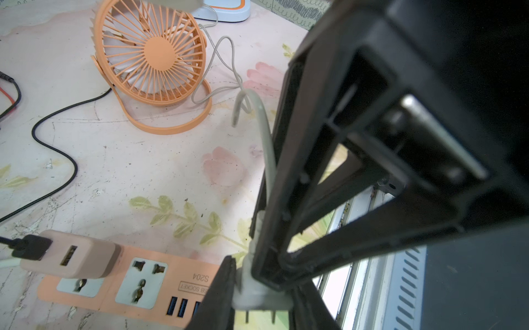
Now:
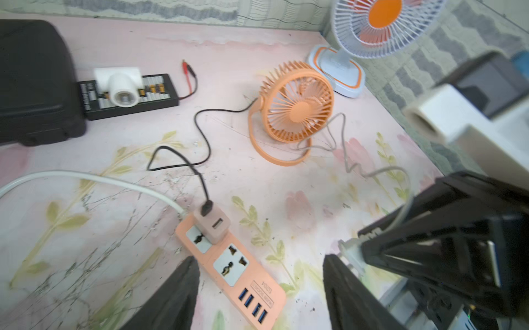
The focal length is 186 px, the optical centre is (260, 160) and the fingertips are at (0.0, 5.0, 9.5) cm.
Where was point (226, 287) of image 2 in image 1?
[145, 313]
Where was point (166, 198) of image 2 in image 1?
[16, 261]
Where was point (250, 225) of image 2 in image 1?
[167, 218]
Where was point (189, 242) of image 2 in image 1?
[68, 295]
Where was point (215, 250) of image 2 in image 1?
[112, 281]
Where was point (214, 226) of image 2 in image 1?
[65, 262]
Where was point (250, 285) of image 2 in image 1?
[178, 290]
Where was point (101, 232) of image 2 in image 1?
out of view
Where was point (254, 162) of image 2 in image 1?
[146, 145]
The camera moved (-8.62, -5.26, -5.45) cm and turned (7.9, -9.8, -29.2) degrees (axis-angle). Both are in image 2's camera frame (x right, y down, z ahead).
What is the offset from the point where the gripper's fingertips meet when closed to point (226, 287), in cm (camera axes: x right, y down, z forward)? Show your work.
In image 1: (145, 313)
Lens distortion: small
Corrected for the turn = (145, 313) rotated by (-7.9, 9.8, 29.2) degrees = (113, 267)
Disparity in x = 113 − 226 = -113 px
Pixels from centre = 113 − 260 = -147 px
Depth = (focal length × move right − pixels from centre × move ahead) / disparity = (186 × (-8.62) − (-147) × (-5.45)) / (-113) = (-1603.32 − 801.15) / (-113) = -2404.47 / (-113) = 21.3 cm
Right of the camera ≈ -3.9 cm
Down from the camera ≈ 13.7 cm
From the fingertips = (right, down, depth) − fingertips = (-3.9, 13.7, 21.3) − (0.0, 5.0, 9.5) = (-3.9, 8.7, 11.8) cm
Between the fingers? no
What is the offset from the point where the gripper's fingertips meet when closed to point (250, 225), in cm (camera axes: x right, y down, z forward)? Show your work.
In image 1: (167, 218)
Lens distortion: small
Corrected for the turn = (167, 218) rotated by (-7.9, 9.8, 29.2) degrees = (179, 197)
Disparity in x = 179 − 250 = -71 px
Pixels from centre = 179 − 260 = -81 px
Depth = (focal length × move right − pixels from centre × move ahead) / disparity = (186 × (-8.62) − (-81) × (-5.45)) / (-71) = (-1603.32 − 441.45) / (-71) = -2044.77 / (-71) = 28.8 cm
Right of the camera ≈ -1.6 cm
Down from the camera ≈ 9.3 cm
From the fingertips = (right, down, depth) − fingertips = (-1.6, 9.3, 28.8) − (0.0, 5.0, 9.5) = (-1.6, 4.3, 19.3) cm
Between the fingers? no
